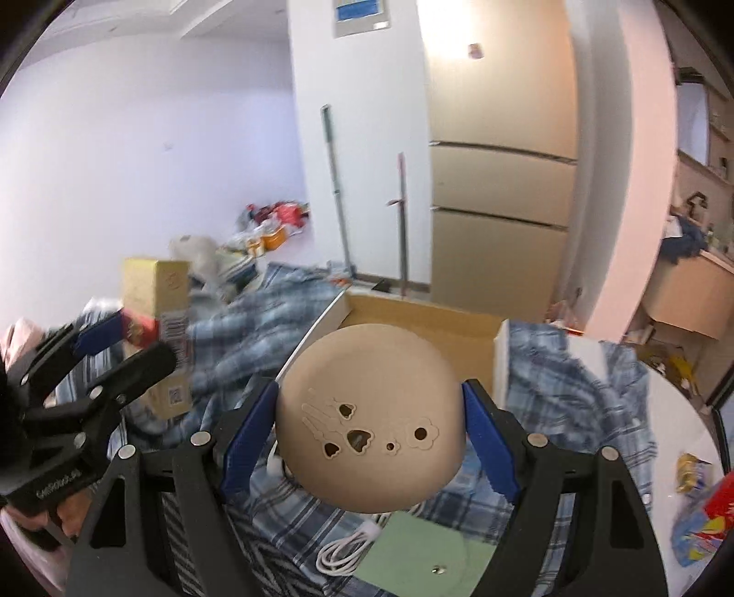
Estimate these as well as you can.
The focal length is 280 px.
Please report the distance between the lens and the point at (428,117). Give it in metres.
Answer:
roughly 0.778 m
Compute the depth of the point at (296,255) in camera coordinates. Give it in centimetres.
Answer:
roughly 241.8 cm
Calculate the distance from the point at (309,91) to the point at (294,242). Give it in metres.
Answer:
roughly 1.553 m
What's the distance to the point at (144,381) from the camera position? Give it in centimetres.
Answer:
roughly 9.7 cm
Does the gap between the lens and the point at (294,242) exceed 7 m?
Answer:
nope
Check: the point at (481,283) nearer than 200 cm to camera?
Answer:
yep
